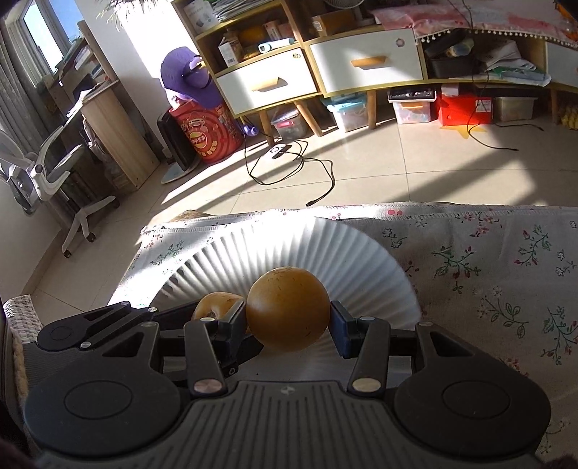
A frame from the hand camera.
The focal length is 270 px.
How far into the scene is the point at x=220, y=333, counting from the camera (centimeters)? 10.1 cm
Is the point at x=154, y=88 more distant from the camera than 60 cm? yes
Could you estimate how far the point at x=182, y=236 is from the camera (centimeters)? 32.1 cm
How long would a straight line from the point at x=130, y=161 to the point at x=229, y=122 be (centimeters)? 76.1 cm
